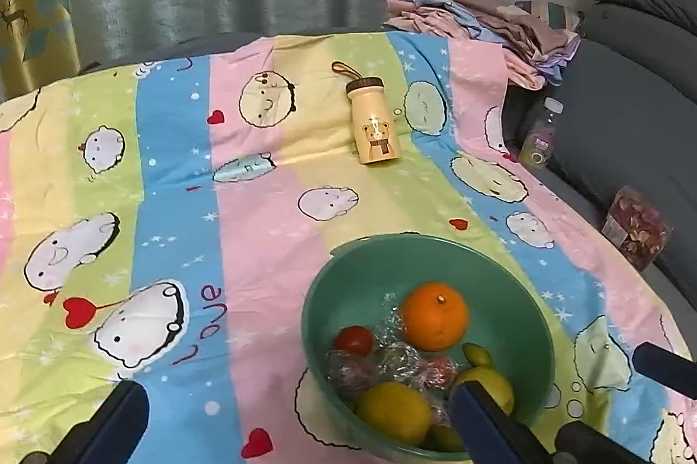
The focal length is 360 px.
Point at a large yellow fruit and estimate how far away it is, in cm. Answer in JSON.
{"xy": [397, 410], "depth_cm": 24.2}
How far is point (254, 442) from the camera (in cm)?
27.4
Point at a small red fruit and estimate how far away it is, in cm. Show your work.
Position in the image: (357, 341)
Endpoints: (338, 334), (374, 345)
Span in pixels = √((374 - 338)² + (345 - 334)²) = 38 px
Real span ≈ 3.3 cm
Distance from the camera = focal length × real span / span in pixels = 360 × 3.3 / 38 = 31.3 cm
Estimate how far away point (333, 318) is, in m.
0.321
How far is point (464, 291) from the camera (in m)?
0.331
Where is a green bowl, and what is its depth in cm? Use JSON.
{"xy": [347, 292], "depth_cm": 32.5}
